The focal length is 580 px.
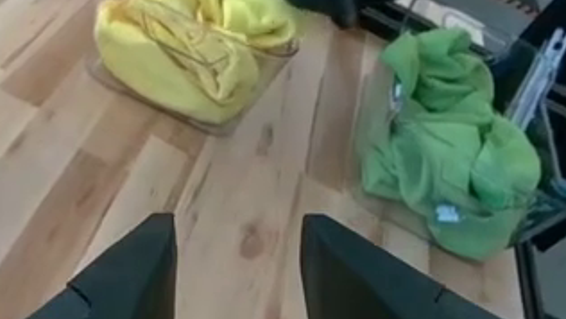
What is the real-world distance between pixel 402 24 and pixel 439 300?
747mm

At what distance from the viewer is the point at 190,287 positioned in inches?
15.91

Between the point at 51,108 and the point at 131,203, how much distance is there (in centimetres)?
10.6

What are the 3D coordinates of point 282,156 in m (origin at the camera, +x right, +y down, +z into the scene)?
(-0.003, -0.003, 0.538)

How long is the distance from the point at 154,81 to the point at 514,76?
46.1 centimetres

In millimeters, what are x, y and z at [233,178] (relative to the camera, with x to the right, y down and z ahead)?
(-43, 16, 492)

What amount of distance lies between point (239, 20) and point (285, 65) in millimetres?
170

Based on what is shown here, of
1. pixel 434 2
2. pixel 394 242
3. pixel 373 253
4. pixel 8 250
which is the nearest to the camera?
pixel 373 253

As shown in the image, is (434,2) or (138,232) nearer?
(138,232)

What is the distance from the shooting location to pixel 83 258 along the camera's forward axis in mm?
378

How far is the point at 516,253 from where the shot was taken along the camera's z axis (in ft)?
1.977

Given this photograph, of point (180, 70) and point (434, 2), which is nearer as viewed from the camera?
point (180, 70)

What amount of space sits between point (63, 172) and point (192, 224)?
4.12 inches

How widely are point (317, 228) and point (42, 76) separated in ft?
1.408

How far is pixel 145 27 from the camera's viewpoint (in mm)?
450

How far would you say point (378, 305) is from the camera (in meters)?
0.076

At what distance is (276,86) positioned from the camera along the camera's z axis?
0.603 metres

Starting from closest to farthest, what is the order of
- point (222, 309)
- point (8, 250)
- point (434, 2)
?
point (8, 250), point (222, 309), point (434, 2)

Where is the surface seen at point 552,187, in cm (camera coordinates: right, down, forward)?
(23.1, 2.4, 54.6)

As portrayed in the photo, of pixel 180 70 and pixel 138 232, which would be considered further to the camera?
pixel 180 70

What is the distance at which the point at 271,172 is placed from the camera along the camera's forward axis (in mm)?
516

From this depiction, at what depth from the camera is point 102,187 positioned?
422mm

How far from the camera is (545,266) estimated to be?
218.6 cm
